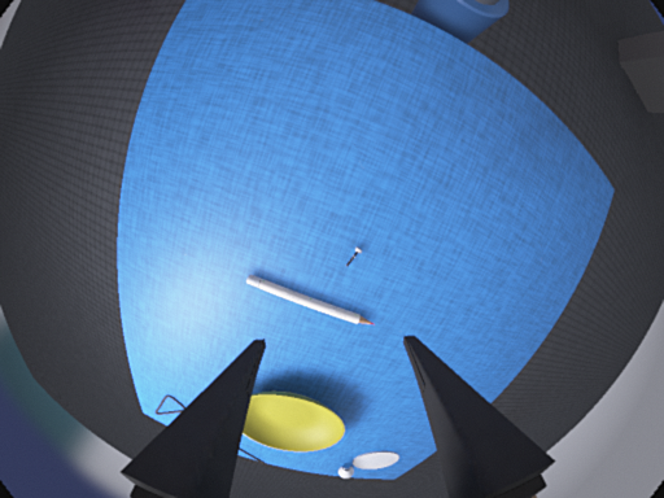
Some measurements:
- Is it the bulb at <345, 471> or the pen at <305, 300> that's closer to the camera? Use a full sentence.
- When the bulb at <345, 471> and the pen at <305, 300> are compared by distance to the camera, the closer is the pen.
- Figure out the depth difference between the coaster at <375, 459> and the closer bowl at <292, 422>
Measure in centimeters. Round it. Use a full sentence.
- The additional distance from the camera to the coaster at <375, 459>, beyond the bowl at <292, 422>, is 5 cm.
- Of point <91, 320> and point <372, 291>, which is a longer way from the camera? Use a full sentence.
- Of point <91, 320> and point <372, 291>, the camera is farther from point <91, 320>.
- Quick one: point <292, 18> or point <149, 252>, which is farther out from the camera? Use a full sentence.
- Of point <149, 252> and point <292, 18>, the camera is farther from point <149, 252>.
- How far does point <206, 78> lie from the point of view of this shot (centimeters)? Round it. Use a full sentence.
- The estimated depth of point <206, 78> from the camera is 19 cm.
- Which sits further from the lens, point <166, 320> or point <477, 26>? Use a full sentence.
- Depth comparison of point <477, 26> and point <166, 320>: the farther is point <166, 320>.
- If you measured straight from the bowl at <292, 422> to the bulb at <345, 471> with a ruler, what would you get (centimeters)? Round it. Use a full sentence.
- As the crow flies, the bowl at <292, 422> to the bulb at <345, 471> is 21 cm.
